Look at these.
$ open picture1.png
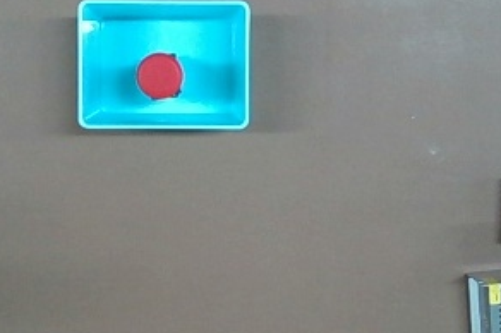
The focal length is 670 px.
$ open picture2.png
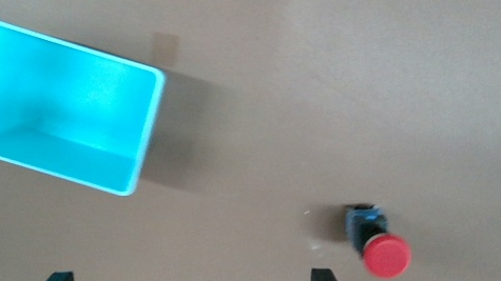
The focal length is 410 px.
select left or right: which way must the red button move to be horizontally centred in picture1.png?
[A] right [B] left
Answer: A
